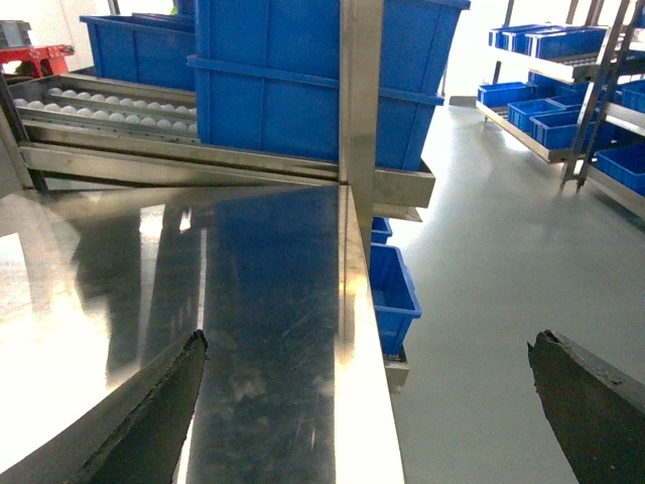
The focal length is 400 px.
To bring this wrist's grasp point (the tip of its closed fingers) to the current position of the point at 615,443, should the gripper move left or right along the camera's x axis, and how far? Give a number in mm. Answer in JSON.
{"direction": "right", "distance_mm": 45}

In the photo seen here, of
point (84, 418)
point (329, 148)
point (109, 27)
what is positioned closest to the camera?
point (84, 418)

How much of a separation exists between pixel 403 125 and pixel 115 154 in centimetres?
55.0

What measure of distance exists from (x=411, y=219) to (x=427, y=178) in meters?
0.11

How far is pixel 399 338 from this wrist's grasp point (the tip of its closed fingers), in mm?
1062

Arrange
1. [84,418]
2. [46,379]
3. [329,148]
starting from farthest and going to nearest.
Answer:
[329,148], [46,379], [84,418]

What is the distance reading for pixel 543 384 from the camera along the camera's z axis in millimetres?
97

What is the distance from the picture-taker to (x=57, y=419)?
0.32 m

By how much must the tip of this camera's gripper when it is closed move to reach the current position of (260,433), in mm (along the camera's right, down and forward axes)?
(-62, 118, 206)

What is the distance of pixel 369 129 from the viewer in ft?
2.28

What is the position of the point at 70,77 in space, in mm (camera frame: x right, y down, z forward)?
(-718, -480, 1099)

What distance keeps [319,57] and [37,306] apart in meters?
0.59

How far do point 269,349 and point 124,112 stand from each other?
2.899ft

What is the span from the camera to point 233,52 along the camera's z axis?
724 mm

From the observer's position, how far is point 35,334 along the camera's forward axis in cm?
40.0

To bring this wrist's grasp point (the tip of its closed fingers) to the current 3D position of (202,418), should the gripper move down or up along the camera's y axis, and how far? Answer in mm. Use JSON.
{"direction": "down", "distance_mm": 112}

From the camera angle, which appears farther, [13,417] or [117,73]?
[117,73]

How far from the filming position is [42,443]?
300 millimetres

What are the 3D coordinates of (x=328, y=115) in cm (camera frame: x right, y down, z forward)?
(-0.3, -26.1, 77.4)

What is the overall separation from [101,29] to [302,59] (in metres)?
0.73

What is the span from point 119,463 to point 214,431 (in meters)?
0.27

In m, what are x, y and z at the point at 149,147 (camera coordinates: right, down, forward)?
(-0.342, -0.195, 0.759)

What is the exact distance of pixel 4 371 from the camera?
1.177 ft

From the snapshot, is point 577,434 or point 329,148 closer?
point 577,434

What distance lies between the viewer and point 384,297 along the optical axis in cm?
140.9

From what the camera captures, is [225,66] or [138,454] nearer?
[138,454]

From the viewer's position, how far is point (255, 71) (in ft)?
2.38
